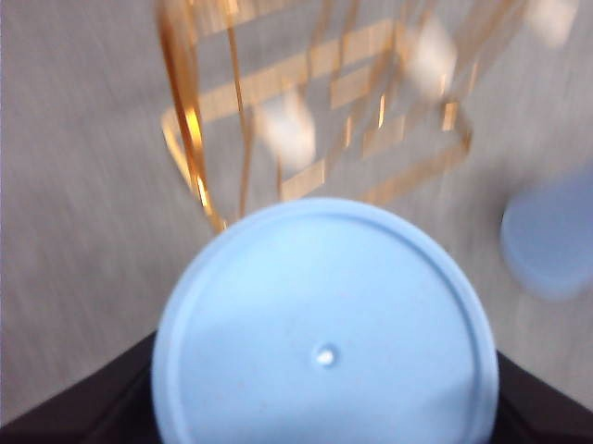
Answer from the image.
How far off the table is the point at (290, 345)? 9.2 inches
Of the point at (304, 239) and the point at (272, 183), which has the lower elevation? The point at (272, 183)
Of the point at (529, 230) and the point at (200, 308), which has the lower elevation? The point at (529, 230)
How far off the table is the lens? 12.1 inches
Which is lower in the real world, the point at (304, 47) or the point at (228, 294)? The point at (304, 47)
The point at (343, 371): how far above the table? 9.2 inches
